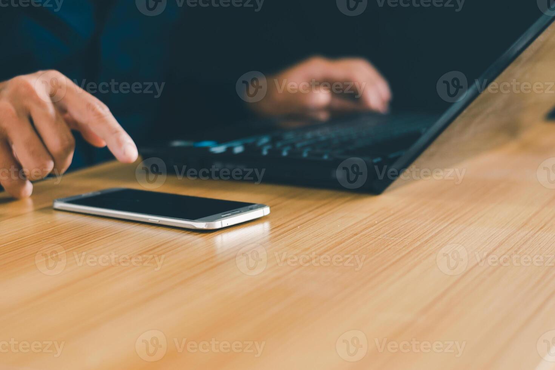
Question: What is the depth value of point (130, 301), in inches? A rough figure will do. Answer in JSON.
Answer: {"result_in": 18}

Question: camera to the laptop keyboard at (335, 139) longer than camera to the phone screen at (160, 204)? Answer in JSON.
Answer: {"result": true}

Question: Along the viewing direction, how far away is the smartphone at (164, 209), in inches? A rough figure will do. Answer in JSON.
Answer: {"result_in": 23}

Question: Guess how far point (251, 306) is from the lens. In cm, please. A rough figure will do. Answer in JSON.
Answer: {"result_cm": 45}

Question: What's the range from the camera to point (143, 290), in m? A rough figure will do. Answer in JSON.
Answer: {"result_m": 0.47}

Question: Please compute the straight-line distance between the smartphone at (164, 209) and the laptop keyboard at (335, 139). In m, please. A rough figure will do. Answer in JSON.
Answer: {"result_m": 0.20}

